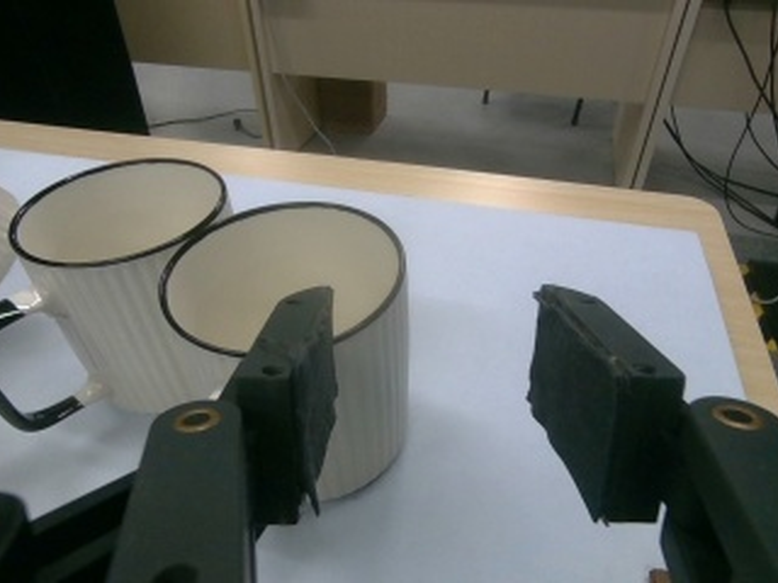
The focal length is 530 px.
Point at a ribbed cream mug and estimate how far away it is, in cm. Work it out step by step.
Location: (100, 229)
Edges: (73, 179), (105, 400)
Apparent span = sqrt((105 - 73)^2 + (400 - 179)^2) = 223 px
Physical span ≈ 10.3 cm
Distance = focal length * physical span / apparent span = 530 * 10.3 / 223 = 24.5 cm
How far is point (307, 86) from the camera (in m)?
1.96
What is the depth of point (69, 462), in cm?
23.9
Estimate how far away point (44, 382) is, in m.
0.28
